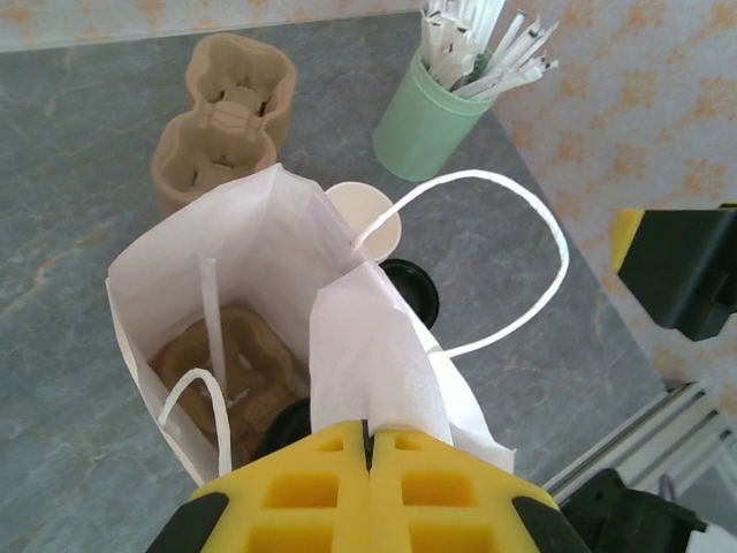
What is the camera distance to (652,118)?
1.912 feet

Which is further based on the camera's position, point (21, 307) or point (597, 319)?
point (597, 319)

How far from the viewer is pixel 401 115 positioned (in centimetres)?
54.2

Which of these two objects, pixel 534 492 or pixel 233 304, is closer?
pixel 534 492

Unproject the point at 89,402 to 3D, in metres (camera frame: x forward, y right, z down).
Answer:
(0.411, -0.251, 0.115)

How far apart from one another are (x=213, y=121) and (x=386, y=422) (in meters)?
0.416

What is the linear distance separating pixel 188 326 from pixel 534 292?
44.5 cm

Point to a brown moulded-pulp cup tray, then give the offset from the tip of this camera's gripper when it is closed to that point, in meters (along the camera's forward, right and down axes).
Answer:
(230, 363), offset (0.357, -0.133, 0.051)

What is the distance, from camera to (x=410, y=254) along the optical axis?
0.577 metres

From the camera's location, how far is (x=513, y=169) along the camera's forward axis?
0.690 meters

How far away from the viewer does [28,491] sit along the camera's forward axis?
0.375 metres

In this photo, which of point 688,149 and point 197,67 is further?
point 688,149

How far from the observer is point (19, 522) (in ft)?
1.203

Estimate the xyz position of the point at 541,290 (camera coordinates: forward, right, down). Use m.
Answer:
(0.622, 0.246, 0.018)

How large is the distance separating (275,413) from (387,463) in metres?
0.373

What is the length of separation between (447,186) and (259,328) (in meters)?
0.347

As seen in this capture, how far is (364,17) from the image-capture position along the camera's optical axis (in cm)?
71.4

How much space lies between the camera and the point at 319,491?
0.072 m
